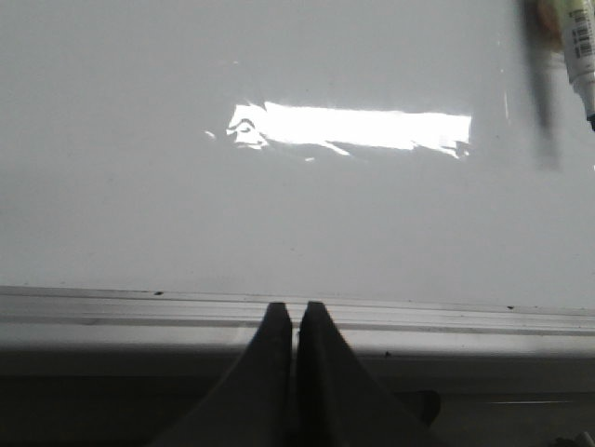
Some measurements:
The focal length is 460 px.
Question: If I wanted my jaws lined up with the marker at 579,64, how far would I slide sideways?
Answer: Right: 12 centimetres.

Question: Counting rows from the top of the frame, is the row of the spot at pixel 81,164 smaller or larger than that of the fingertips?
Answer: Smaller.

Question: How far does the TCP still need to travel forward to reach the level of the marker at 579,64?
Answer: 11 centimetres.

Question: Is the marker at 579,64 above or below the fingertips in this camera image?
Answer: Above.

